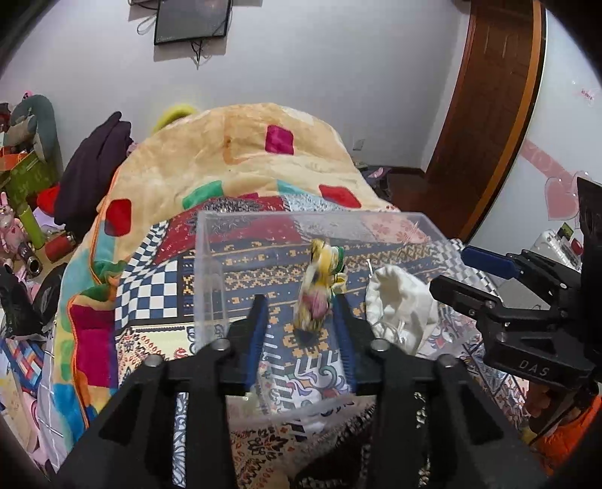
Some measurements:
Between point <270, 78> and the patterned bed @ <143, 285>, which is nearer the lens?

Should be the patterned bed @ <143, 285>.

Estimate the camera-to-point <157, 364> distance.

Depth: 6.2cm.

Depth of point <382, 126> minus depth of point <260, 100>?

It's 42.7cm farther away.

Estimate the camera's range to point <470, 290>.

Somewhere near 11.8cm.

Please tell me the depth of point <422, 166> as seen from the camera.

About 209.2cm from the camera.

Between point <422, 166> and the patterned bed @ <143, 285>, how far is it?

Around 252.0cm.

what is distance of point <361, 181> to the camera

65.3cm, roughly.

